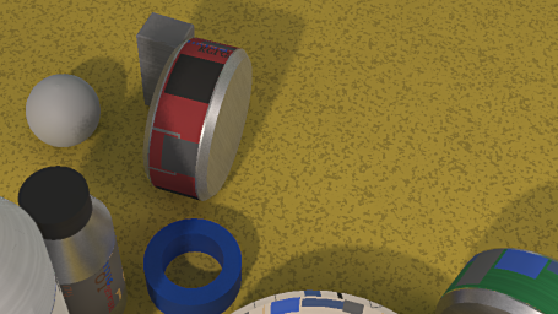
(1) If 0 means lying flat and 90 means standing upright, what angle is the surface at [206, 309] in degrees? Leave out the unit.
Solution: 89
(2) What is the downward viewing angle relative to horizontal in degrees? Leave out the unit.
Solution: 53
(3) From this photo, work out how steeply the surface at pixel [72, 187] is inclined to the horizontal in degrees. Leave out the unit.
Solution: 0
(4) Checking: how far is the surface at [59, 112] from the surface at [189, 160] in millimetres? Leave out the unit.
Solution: 92
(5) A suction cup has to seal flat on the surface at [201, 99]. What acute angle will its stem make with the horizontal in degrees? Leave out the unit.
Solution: 65
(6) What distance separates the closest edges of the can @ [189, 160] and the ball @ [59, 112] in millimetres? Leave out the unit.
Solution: 45
